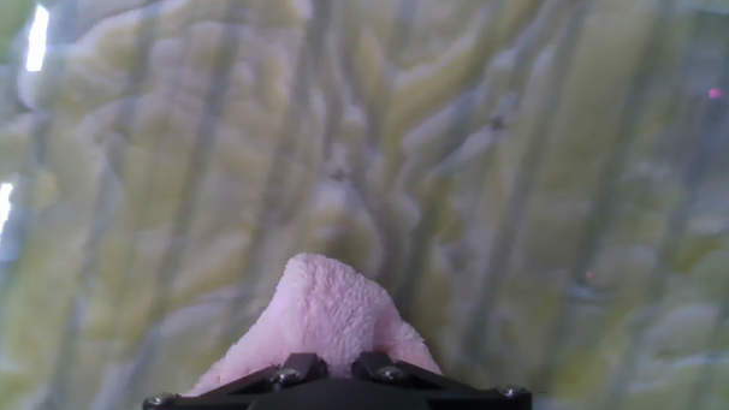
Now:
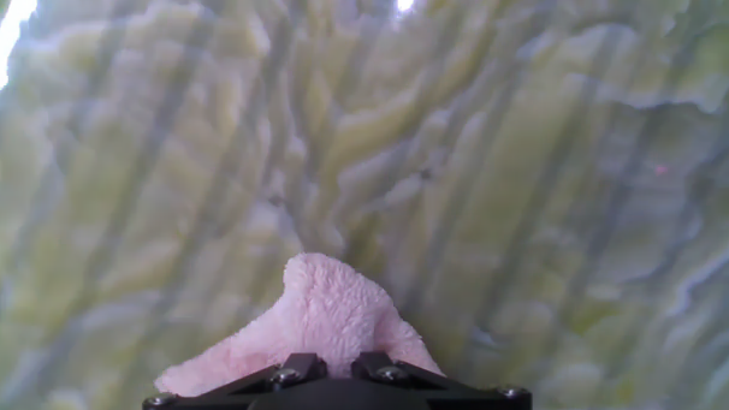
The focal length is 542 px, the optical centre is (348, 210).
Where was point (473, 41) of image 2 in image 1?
out of view
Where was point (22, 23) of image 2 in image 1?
[50, 27]
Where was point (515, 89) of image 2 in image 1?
[584, 15]
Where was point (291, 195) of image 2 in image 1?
[355, 167]
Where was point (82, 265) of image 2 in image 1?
[152, 269]
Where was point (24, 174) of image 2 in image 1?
[80, 185]
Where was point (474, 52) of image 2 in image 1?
out of view
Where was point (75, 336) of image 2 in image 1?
[156, 342]
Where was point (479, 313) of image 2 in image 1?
[573, 265]
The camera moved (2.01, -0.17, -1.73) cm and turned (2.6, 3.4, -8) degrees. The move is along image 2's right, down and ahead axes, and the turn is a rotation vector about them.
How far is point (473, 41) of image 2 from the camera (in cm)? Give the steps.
In image 1: out of view, so can't triangulate
Depth by eye ~ 28.6 cm
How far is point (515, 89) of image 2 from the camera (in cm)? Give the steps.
In image 1: (584, 15)
Lens distortion: small
Corrected for the turn = (584, 15) rotated by (-2.6, -3.4, 8) degrees = (566, 78)
Shift in x = 566 - 515 = 51 px
Pixels from centre = 566 - 348 = 218 px
Depth = (focal length * move right - pixels from centre * move ahead) / shift = (542 * 2.01 - 218 * (-1.73)) / 51 = (1089.42 - (-377.14)) / 51 = 1466.56 / 51 = 28.8 cm
